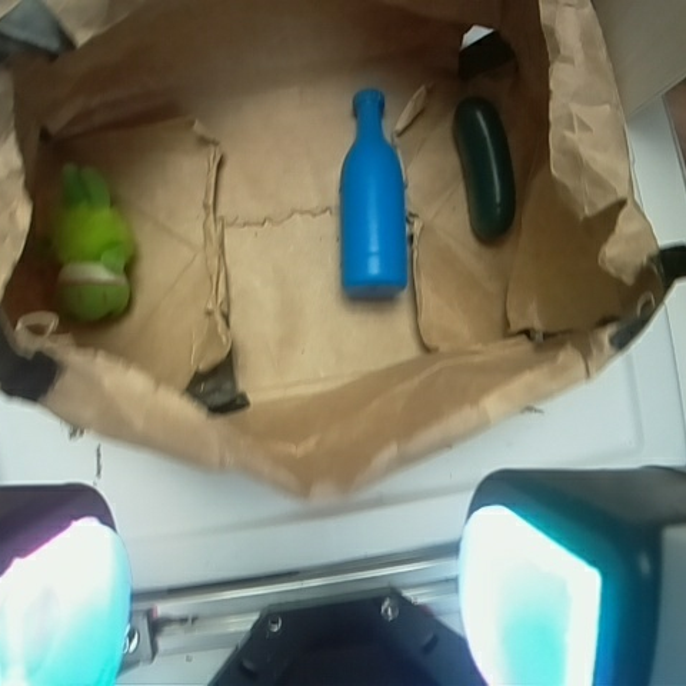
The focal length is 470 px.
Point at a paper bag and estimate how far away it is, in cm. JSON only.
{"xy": [207, 107], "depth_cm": 25.5}
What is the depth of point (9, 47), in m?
0.15
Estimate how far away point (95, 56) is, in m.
0.21
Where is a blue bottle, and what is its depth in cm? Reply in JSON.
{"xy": [373, 207], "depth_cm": 22.7}
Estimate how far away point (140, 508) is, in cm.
25.0
